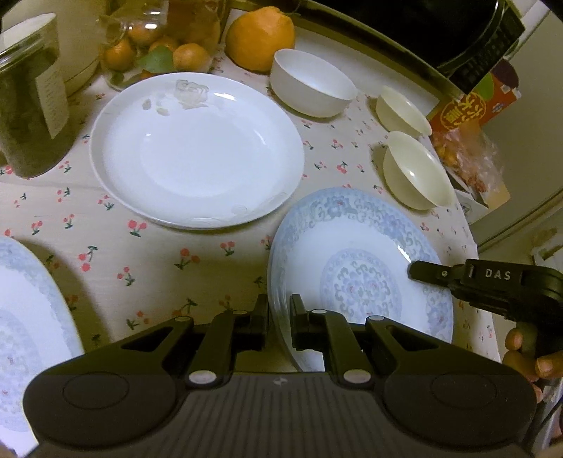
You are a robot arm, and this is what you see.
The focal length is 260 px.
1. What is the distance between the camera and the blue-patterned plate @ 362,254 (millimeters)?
194
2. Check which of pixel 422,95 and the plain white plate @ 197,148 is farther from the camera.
pixel 422,95
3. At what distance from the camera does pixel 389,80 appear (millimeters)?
370
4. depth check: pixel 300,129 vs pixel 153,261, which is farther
pixel 300,129
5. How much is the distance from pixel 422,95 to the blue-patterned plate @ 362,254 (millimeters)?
409
